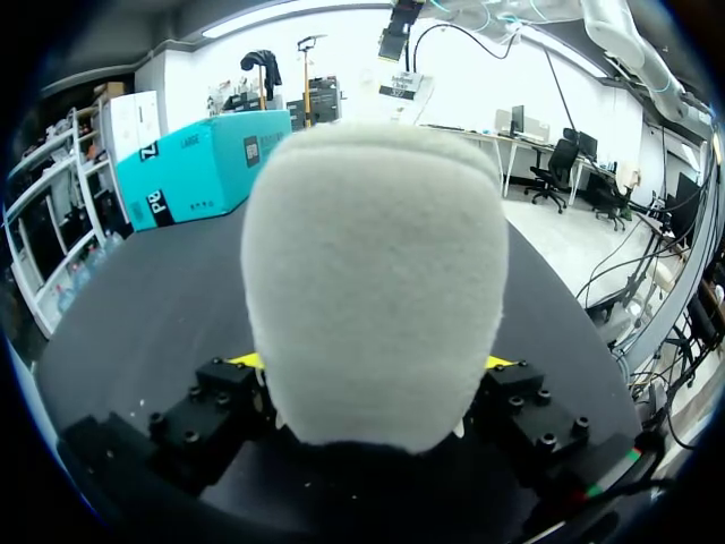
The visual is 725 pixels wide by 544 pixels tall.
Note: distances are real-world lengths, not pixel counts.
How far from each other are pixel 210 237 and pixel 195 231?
2.04 inches

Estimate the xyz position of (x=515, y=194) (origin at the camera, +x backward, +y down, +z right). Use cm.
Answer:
(-261.0, -95.0, 195.2)

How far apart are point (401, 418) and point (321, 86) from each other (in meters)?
2.87

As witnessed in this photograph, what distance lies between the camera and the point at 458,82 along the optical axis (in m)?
2.20

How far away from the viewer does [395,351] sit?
50 mm

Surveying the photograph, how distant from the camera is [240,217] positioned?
0.31 m

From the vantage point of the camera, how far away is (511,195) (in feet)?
8.41

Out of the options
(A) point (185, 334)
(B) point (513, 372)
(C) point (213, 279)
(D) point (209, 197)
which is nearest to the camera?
(B) point (513, 372)

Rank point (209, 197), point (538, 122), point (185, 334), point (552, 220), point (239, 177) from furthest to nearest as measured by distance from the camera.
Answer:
point (538, 122)
point (552, 220)
point (239, 177)
point (209, 197)
point (185, 334)

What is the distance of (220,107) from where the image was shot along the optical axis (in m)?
2.30

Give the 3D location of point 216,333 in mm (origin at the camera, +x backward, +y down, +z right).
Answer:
(-144, 49, -110)

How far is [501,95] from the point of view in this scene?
2.24 metres

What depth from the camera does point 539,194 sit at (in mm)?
2351

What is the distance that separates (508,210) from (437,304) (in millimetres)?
2645

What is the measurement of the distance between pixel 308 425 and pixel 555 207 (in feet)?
11.35

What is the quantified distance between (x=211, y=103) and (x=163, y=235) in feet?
11.61

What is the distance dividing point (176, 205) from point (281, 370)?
41.1 cm

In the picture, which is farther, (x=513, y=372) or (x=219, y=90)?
(x=219, y=90)

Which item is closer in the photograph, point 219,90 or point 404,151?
point 404,151

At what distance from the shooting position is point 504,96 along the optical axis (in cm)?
224.5

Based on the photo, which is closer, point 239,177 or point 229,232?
point 229,232

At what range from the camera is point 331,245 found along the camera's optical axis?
44 mm

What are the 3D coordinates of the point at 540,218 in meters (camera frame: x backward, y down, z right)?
(-2.039, -0.519, 1.861)
